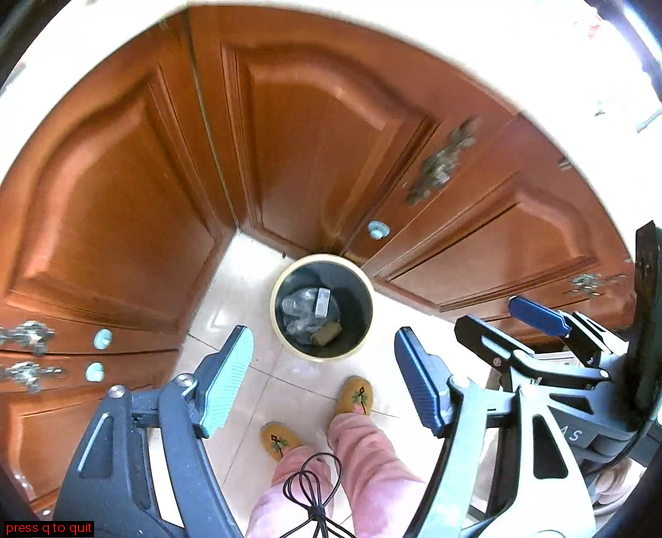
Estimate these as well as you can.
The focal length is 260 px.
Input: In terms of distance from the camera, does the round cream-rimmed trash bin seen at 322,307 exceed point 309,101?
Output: Yes.
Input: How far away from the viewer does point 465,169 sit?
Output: In camera coordinates, point 465,169 has a depth of 24.9 cm.
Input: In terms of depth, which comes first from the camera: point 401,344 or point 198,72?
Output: From the camera's viewpoint, the closer of point 401,344 and point 198,72 is point 401,344.
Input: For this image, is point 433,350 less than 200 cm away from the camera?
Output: Yes.
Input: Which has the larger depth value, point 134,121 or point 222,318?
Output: Comparing how far point 134,121 and point 222,318 are from the camera, the farther is point 222,318.
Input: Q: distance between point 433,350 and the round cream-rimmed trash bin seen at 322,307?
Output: distance from point 433,350 to the round cream-rimmed trash bin seen at 322,307 is roughly 46.6 cm
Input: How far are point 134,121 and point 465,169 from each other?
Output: The vector from point 134,121 to point 465,169 has a length of 39.5 cm.
